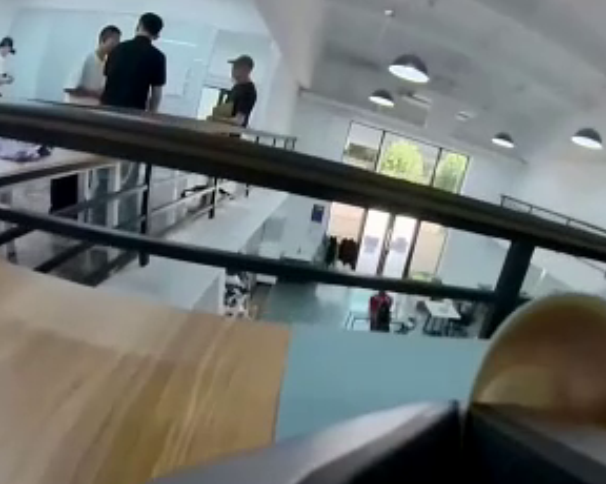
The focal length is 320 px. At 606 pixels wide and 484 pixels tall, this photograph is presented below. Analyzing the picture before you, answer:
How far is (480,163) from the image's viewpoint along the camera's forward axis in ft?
21.13

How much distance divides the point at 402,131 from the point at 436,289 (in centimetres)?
704.8

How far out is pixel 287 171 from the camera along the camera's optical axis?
0.67m

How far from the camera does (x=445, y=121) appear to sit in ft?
21.32

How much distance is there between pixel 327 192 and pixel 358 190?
0.07m

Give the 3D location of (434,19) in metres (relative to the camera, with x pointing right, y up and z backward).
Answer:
(1.906, 3.955, -4.628)

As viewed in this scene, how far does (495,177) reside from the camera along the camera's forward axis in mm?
6396

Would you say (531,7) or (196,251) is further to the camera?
(531,7)

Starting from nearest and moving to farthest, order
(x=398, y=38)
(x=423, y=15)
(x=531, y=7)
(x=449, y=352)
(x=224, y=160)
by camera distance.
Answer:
(x=449, y=352) < (x=224, y=160) < (x=531, y=7) < (x=423, y=15) < (x=398, y=38)

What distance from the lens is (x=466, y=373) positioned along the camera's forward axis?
0.47 metres

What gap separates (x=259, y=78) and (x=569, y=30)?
200.30 inches

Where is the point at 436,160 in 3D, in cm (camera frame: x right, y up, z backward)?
(296.3, 194.7, -686.4)

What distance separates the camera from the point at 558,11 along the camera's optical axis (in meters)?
2.97

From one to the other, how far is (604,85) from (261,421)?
23.360ft

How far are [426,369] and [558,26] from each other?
18.519 ft

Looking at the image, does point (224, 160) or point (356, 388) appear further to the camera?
point (224, 160)

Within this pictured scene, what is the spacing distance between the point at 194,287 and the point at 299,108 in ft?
19.32

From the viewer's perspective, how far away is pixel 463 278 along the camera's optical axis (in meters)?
8.18

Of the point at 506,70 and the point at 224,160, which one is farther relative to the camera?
the point at 506,70

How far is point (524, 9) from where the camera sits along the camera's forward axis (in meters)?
3.27

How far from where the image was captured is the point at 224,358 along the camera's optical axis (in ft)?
1.58

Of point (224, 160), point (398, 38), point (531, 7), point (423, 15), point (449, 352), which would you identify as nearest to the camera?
point (449, 352)

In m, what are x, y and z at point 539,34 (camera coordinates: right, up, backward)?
(3.196, 3.319, -3.386)
